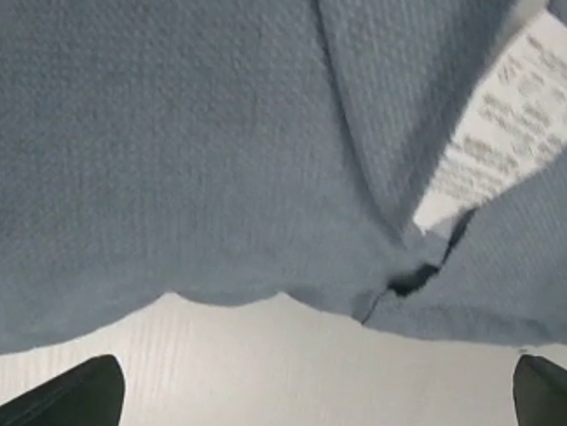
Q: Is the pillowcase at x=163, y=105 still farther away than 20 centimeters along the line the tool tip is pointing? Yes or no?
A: no
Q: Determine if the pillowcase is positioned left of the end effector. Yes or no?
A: yes
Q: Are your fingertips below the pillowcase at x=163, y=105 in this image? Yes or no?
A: yes
